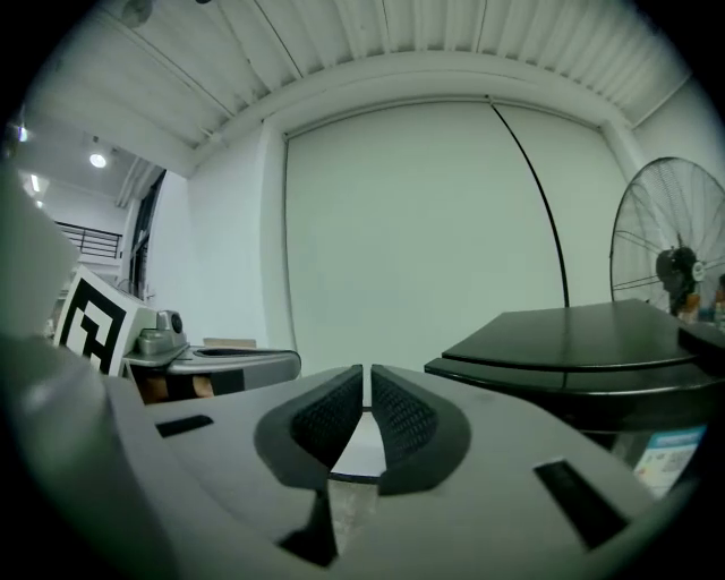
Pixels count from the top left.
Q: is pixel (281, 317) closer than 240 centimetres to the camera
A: yes
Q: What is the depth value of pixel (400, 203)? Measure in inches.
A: Looks like 36.9 inches.
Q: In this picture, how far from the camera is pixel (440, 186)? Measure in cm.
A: Maybe 89.2 centimetres.
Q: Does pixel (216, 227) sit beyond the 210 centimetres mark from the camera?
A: no
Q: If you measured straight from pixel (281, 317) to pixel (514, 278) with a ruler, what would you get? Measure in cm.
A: Close to 138.4 centimetres.
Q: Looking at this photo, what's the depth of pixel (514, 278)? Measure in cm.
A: 79.1 centimetres or so.
